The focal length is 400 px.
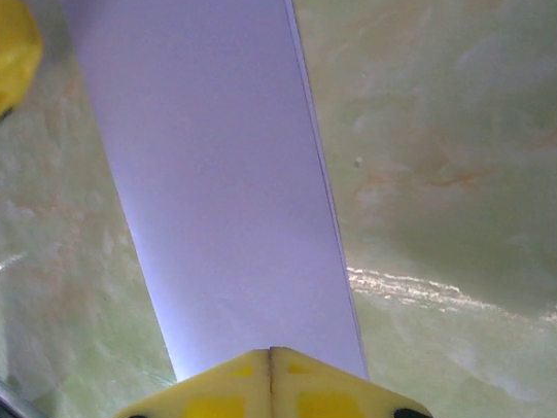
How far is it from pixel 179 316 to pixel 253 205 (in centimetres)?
7.6

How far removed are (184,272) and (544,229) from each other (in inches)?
5.07

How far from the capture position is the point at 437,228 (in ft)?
0.347

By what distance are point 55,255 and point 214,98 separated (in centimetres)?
16.6

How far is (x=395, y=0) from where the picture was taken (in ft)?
0.314

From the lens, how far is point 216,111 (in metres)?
0.135

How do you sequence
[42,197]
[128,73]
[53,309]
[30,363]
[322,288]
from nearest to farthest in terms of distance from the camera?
[322,288]
[128,73]
[42,197]
[53,309]
[30,363]

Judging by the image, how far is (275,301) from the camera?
14.5 centimetres

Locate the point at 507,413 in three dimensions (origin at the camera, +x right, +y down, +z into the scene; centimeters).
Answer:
(6.2, 5.5, 10.9)

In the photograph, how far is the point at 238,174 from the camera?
0.452ft

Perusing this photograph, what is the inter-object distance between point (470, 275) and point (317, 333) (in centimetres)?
5.6

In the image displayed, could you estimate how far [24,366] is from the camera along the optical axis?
0.330m

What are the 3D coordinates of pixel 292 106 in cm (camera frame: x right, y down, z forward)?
(0.4, -3.0, 11.9)

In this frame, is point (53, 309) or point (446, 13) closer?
point (446, 13)

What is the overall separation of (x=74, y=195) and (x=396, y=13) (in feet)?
0.577

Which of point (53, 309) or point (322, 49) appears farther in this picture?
point (53, 309)

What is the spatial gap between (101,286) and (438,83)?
7.61 inches

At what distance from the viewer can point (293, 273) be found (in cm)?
13.7

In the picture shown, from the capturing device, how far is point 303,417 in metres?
0.068

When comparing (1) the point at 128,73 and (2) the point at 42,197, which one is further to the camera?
(2) the point at 42,197

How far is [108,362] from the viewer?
237mm

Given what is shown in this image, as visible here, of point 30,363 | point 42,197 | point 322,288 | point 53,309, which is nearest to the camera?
point 322,288

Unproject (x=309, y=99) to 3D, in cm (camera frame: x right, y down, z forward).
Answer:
(0.9, -3.1, 11.5)
